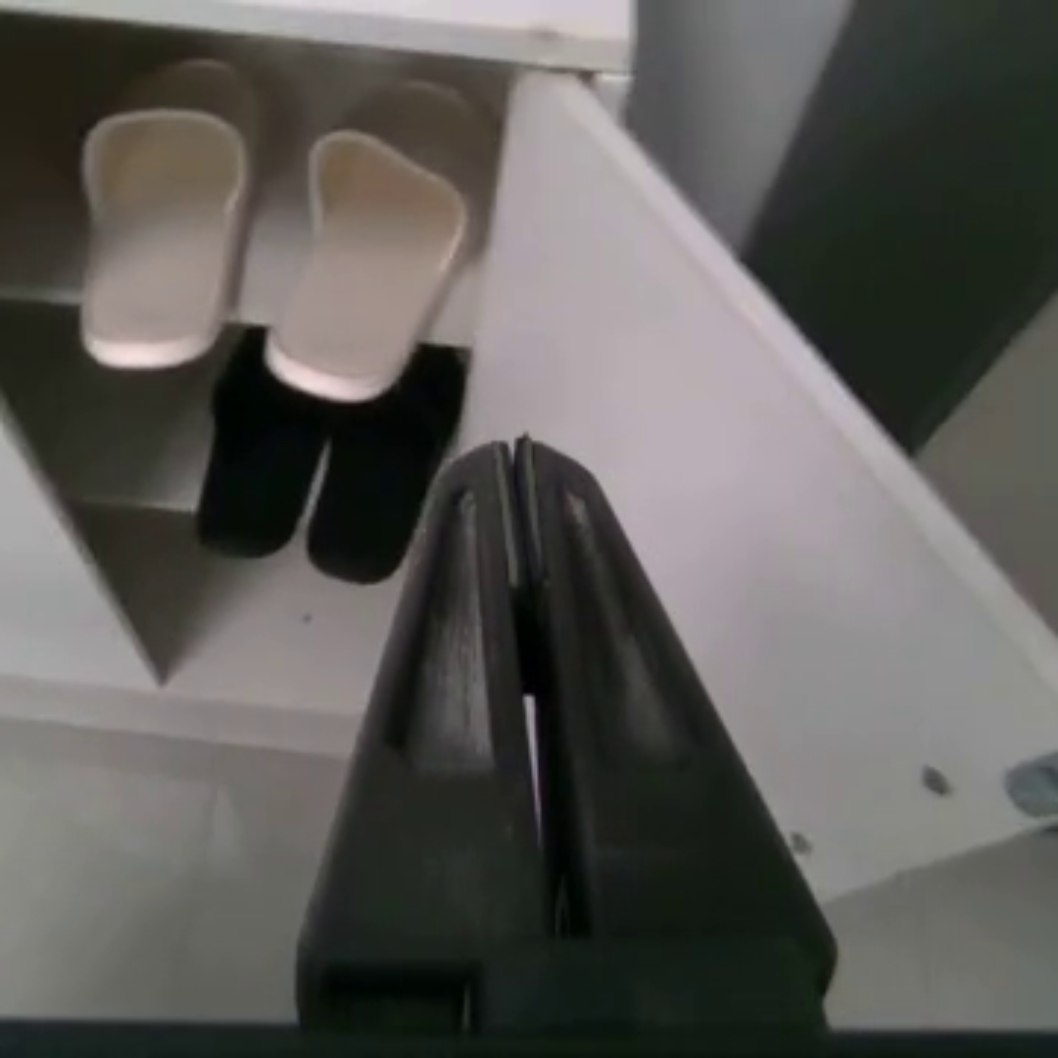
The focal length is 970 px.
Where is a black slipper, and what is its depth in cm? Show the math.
Position in the image: (268, 421)
Opposite edges: (216, 438), (321, 452)
Size in pixels = sqrt((321 - 216)^2 + (452 - 438)^2) = 106 px
Real size: about 8.4 cm
Distance = focal length * real size / size in pixels = 970 * 8.4 / 106 = 76.9 cm
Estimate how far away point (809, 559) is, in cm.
28.5
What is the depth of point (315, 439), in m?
0.792
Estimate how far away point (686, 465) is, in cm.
33.6
